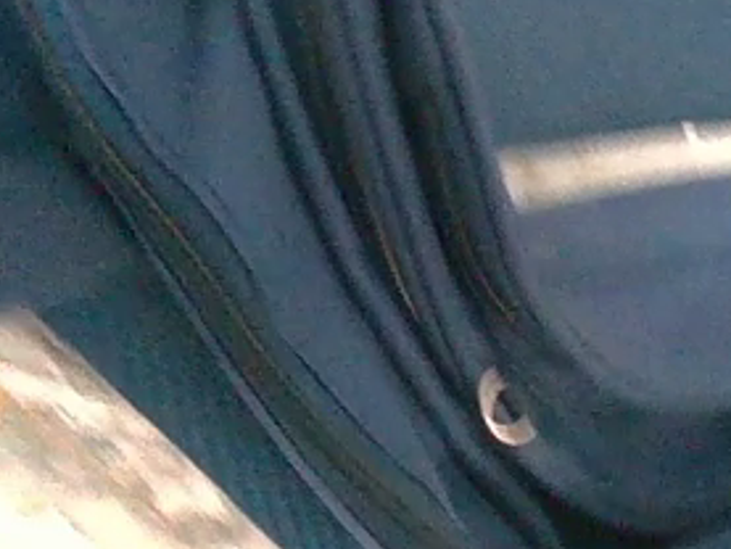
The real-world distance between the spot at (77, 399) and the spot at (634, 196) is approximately 4.6 in.
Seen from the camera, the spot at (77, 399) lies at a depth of 8.0 in.
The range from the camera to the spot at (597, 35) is 8.4 in.
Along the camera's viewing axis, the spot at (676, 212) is 8.6 in out.
